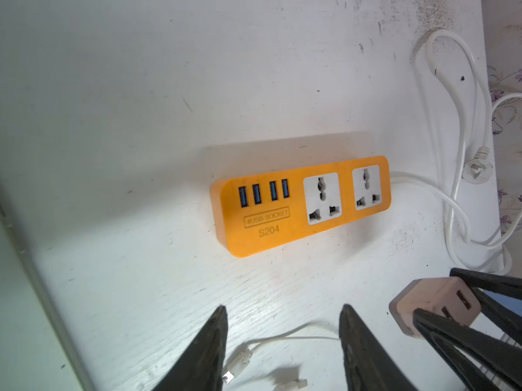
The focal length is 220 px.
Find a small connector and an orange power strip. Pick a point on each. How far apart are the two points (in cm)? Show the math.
Small connector: at (238, 364), depth ≈ 16.6 cm
Orange power strip: at (273, 208), depth ≈ 15.1 cm
Difference across the image ≈ 11.6 cm
Depth difference = 16.6 − 15.1 = 1.5 cm
Straight-line distance = √(difference across the image² + depth difference²) = √(11.6² + 1.5²) = 11.7 cm
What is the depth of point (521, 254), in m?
0.46
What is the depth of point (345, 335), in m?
0.09
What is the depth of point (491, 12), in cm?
40.9
